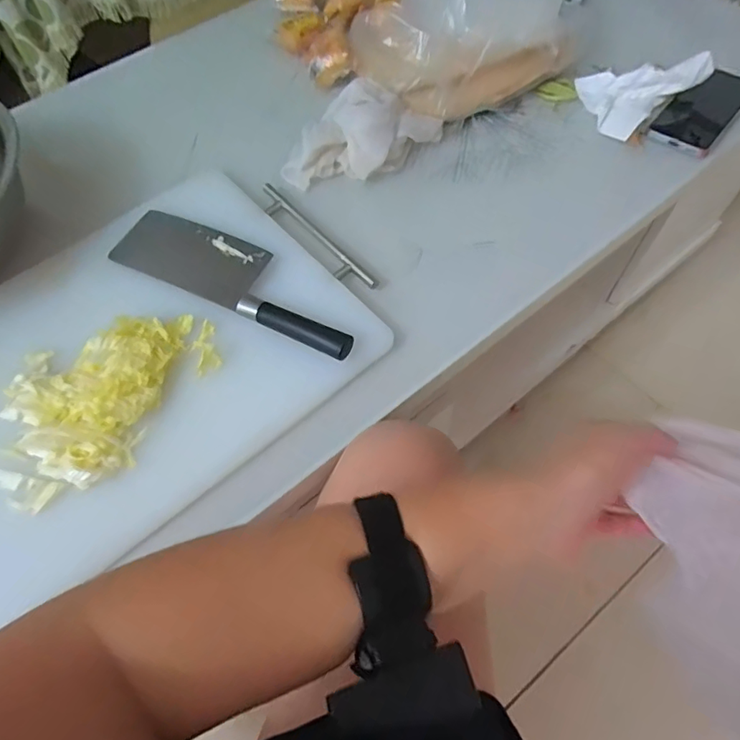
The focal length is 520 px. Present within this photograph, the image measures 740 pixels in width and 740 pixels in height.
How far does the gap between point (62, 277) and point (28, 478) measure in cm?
22.5

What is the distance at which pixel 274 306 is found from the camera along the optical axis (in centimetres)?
49.7

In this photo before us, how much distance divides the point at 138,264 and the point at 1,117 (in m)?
0.18

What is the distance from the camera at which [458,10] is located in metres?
0.62

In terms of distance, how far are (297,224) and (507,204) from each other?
0.25 metres

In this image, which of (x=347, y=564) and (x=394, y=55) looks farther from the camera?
(x=394, y=55)

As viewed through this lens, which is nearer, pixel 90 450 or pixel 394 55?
pixel 90 450

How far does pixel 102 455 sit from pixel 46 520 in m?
0.26

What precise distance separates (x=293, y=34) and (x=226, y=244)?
1.187 ft

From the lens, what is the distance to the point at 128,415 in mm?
450

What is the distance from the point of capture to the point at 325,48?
66.4cm

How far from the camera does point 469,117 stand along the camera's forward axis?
0.65 meters

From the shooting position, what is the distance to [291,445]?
18.48 inches

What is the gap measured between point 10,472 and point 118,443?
0.09 metres

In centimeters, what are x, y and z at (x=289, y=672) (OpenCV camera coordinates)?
(-3.7, 14.0, 24.1)

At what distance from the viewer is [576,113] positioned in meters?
0.66

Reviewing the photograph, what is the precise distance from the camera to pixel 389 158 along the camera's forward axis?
0.60 m

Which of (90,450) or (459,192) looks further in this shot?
(459,192)

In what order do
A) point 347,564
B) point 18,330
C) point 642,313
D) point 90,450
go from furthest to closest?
point 642,313 > point 18,330 > point 90,450 > point 347,564

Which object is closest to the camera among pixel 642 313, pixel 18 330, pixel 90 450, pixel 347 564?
pixel 347 564

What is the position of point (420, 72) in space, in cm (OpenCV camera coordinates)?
(6.0, -35.2, 61.3)

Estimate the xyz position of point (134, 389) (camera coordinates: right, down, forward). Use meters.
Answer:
(-0.207, 0.017, 0.456)

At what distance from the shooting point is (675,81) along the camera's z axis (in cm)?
62.3
